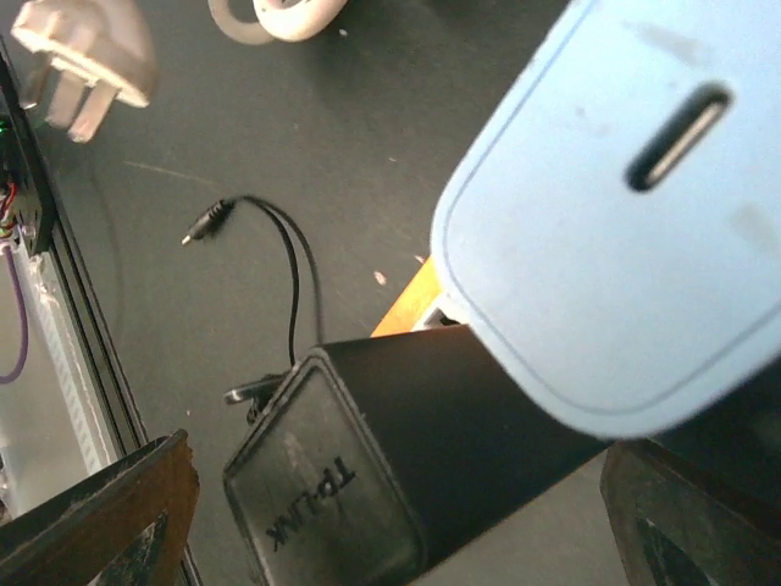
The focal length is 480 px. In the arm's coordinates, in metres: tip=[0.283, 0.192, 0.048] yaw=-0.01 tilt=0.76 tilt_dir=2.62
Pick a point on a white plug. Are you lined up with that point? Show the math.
White plug: at (95, 42)
Going straight down, the gripper lands at: (500, 405)
Error right in the image ≈ -0.086 m
Error up in the image ≈ 0.097 m
Image right, in the arm's axes = (cos(yaw), sin(yaw)) = (cos(-0.01), sin(-0.01)) = (1.000, -0.010)
Image up, in the arm's axes = (-sin(yaw), cos(yaw)) = (0.010, 1.000)
Move = error right × image right + error up × image up = -0.086 × (1.000, -0.010) + 0.097 × (0.010, 1.000) = (-0.085, 0.098) m
New position = tip + move = (0.283, 0.192) + (-0.085, 0.098) = (0.198, 0.290) m
Distance to move = √((-0.085)² + 0.098²) = 0.130 m
Lined up (within 0.02 m)? 0.130 ≥ 0.02, so no
